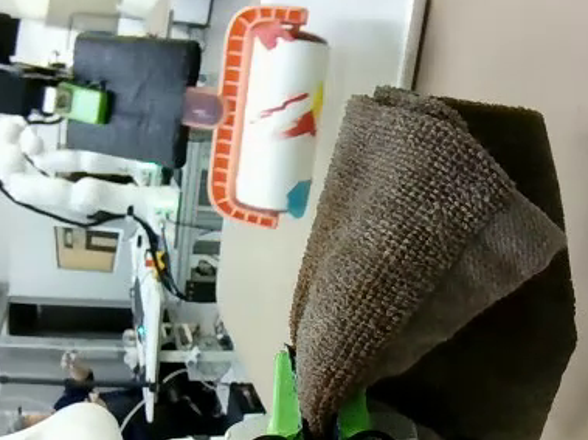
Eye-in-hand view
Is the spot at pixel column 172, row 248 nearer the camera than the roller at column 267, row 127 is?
no
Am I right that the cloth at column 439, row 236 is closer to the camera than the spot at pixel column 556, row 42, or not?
yes
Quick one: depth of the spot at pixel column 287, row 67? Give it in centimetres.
approximately 31.5 centimetres
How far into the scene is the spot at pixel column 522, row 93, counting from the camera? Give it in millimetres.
approximately 263 millimetres
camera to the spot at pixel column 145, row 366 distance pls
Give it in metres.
approximately 2.322 metres
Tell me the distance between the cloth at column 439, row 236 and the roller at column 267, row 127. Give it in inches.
approximately 8.9 inches
